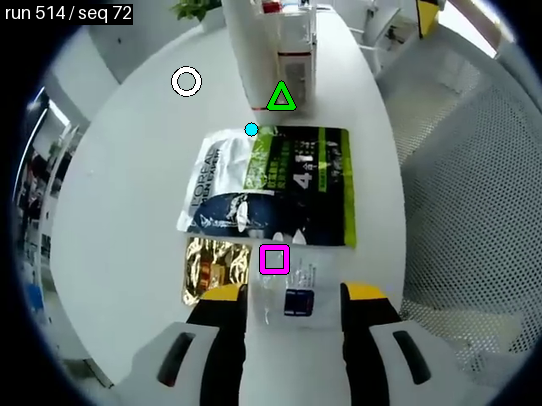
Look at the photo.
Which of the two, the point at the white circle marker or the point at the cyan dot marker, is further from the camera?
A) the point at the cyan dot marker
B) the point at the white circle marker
B) the point at the white circle marker
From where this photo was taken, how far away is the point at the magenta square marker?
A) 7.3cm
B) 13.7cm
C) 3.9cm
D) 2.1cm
B) 13.7cm
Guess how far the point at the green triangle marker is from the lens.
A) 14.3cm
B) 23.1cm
A) 14.3cm
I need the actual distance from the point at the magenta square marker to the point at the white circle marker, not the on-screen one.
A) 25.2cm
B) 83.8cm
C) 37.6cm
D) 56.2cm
C) 37.6cm
